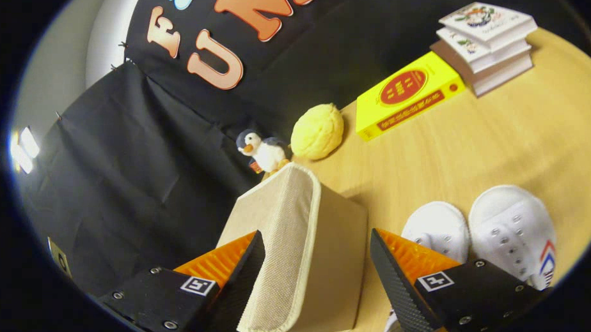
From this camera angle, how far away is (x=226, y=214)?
1176 millimetres

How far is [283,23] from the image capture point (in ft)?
1.865

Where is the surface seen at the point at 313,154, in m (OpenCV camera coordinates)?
(0.050, -0.037, 0.576)

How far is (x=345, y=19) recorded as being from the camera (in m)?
0.495

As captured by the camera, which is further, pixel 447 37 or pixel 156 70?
pixel 156 70

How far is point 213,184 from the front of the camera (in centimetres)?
119.1

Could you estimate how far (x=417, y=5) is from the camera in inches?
14.03

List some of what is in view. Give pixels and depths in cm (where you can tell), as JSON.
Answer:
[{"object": "wooden table", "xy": [513, 134]}, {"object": "yellow plush ball", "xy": [316, 131], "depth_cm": 53.1}, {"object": "small penguin toy", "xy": [262, 150], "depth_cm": 76.8}, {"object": "flat yellow box", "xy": [407, 92], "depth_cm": 39.0}, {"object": "beige fabric storage box", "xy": [340, 262], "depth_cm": 24.2}]

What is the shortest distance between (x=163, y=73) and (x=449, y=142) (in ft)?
4.594

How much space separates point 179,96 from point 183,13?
627 mm

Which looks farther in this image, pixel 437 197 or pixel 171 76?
pixel 171 76

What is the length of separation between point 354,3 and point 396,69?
0.303 m

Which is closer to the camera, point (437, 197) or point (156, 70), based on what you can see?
point (437, 197)

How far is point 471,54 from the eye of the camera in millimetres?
230

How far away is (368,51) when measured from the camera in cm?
57.1

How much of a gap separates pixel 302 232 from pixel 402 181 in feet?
0.683

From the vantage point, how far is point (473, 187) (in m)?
0.206

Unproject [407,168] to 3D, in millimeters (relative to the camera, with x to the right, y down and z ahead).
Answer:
(196, 9, 335)
